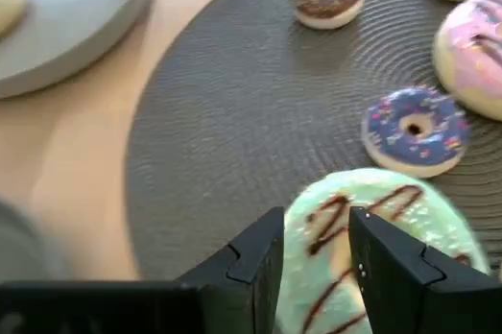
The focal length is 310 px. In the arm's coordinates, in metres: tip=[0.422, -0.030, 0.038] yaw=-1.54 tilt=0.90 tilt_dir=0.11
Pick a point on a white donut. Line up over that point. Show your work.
White donut: pixel (5, 13)
Going straight down, the gripper lands at: (322, 252)
Gap right in the picture: about -0.197 m
Gap up in the picture: about 0.151 m
Picture right, in the arm's axes = (cos(yaw), sin(yaw)) = (cos(-1.54), sin(-1.54)) = (0.031, -1.000)
Picture up, in the arm's axes = (-sin(yaw), cos(yaw)) = (1.000, 0.031)
Move = gap right * picture right + gap up * picture up = -0.197 * (0.031, -1.000) + 0.151 * (1.000, 0.031) = (0.145, 0.202) m
Target = tip + move = (0.422, -0.030) + (0.145, 0.202) = (0.567, 0.172) m
Distance to move = sqrt(0.145^2 + 0.202^2) = 0.249 m
Lined up to begin with (within 0.02 m)? 0.249 >= 0.02, so no
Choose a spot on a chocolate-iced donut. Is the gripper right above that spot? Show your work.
Chocolate-iced donut: pixel (327, 9)
Going straight down, the gripper lands at: (322, 252)
Gap right in the picture: about 0.013 m
Gap up in the picture: about 0.149 m
Picture right, in the arm's axes = (cos(yaw), sin(yaw)) = (cos(-1.54), sin(-1.54)) = (0.031, -1.000)
Picture up, in the arm's axes = (-sin(yaw), cos(yaw)) = (1.000, 0.031)
Move = gap right * picture right + gap up * picture up = 0.013 * (0.031, -1.000) + 0.149 * (1.000, 0.031) = (0.149, -0.008) m
Target = tip + move = (0.422, -0.030) + (0.149, -0.008) = (0.571, -0.038) m
Distance to move = sqrt(0.149^2 + (-0.008)^2) = 0.149 m
Lined up (within 0.02 m)? 0.149 >= 0.02, so no
